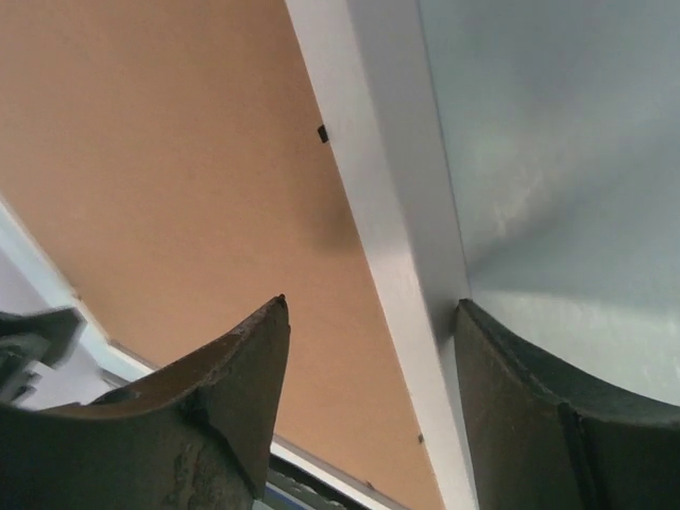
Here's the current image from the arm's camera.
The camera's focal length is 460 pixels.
> Compute the depth of the board near [133, 159] in camera coordinates. Report lengths in centimetres. Spell it out.
twenty-three centimetres
> Compute the depth of point [55, 225] in camera coordinates. Report lengths in centimetres. Spell it out.
thirty-six centimetres
> Compute the depth of point [477, 424] in camera coordinates. Report lengths in centimetres. Spell it out.
eleven centimetres
> Compute the depth of point [649, 409] in camera coordinates. Report lengths in centimetres. Spell it out.
six centimetres
> Compute the depth of point [520, 215] in camera coordinates. Report lengths in centimetres. Spell it out.
twelve centimetres
> Compute the depth of point [589, 469] in camera coordinates. Report lengths in centimetres. Spell it out.
five centimetres
> For this photo, is point [426, 79] or point [256, 281] closer to the camera?
point [426, 79]
